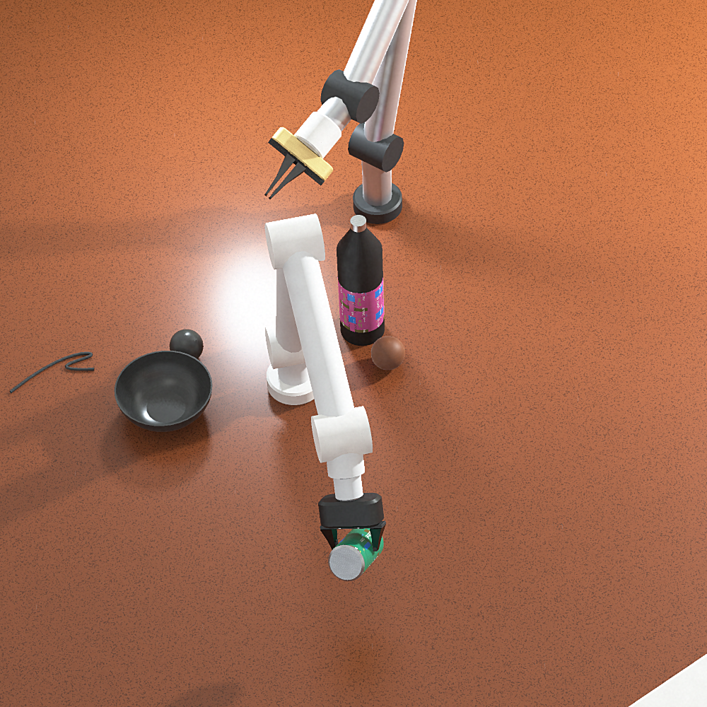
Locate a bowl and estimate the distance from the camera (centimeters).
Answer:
[163,390], 462.7 centimeters

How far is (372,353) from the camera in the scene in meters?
4.62

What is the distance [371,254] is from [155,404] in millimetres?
513

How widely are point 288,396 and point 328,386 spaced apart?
1.657 feet

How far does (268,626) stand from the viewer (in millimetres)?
4268

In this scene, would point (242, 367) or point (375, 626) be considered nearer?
point (375, 626)

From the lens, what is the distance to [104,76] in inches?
205.61

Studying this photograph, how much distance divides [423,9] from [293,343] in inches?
46.47

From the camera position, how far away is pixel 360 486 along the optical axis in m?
4.11

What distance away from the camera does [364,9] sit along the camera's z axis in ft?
17.52

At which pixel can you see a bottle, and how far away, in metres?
(360, 284), 4.557 metres

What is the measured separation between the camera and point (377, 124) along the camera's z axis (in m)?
4.74

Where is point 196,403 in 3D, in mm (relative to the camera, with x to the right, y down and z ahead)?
(-302, 96, 4594)

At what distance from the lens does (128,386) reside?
4.60 m

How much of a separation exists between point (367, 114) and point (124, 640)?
43.75 inches

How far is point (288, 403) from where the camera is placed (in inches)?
180.83

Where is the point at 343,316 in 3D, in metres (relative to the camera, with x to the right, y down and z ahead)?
(-0.020, -0.073, 4.655)

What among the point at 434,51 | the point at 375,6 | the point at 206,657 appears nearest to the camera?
the point at 206,657

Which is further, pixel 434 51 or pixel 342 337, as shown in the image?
pixel 434 51
